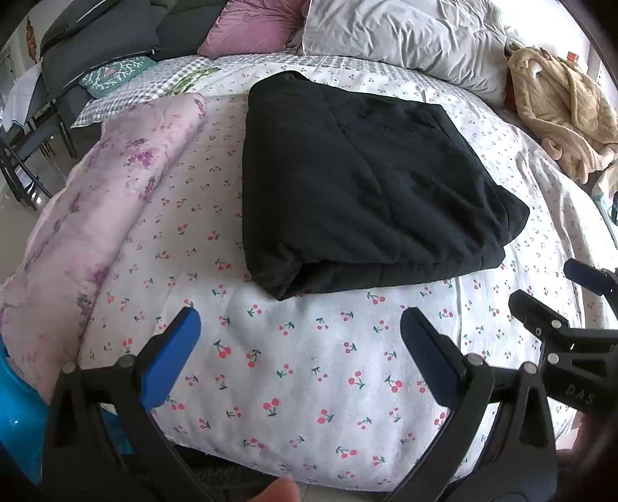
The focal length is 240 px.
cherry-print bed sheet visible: Yes
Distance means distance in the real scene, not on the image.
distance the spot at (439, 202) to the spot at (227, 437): 27.5 centimeters
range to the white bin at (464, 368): Not in the image
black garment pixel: (359, 189)
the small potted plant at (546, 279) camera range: No small potted plant in this image
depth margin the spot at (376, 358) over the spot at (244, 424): 3.3 centimeters
